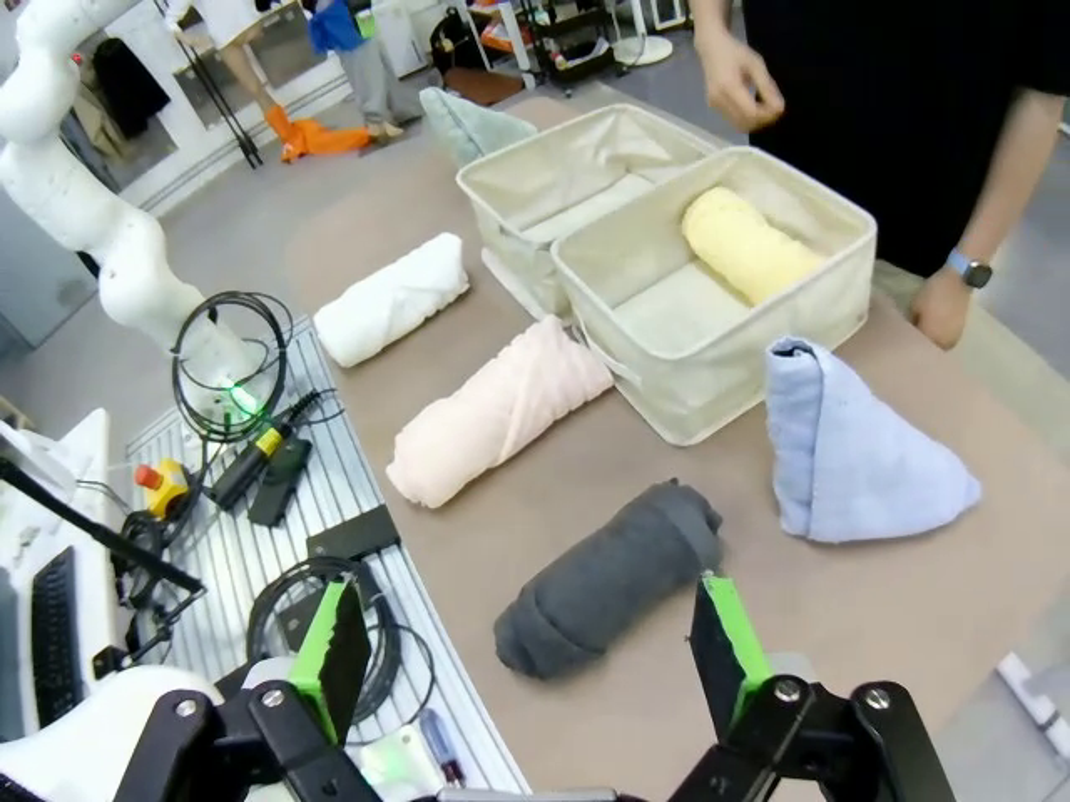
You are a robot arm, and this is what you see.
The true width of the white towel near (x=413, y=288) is 0.090 meters.
